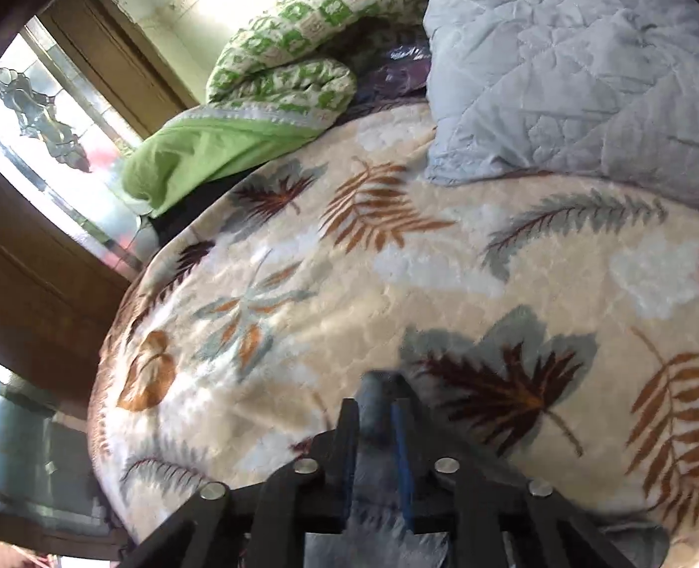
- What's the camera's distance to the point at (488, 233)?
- That's 25.5 centimetres.
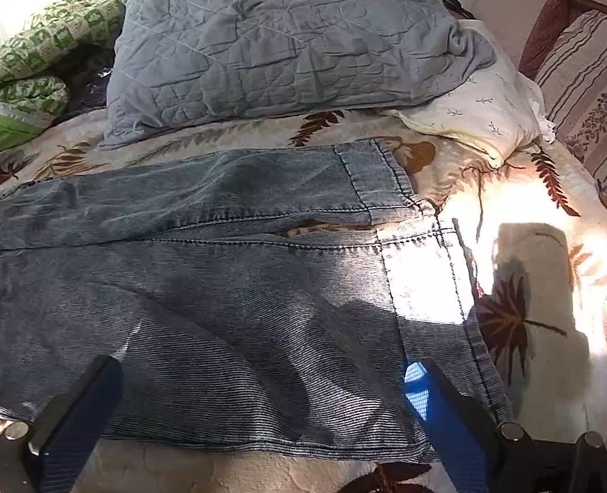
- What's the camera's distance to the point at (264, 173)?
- That's 31.9 centimetres.
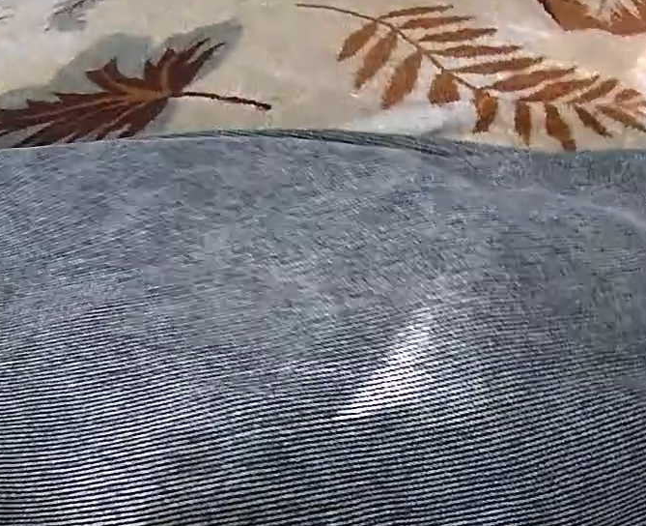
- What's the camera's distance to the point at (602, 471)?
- That's 10.8 centimetres.
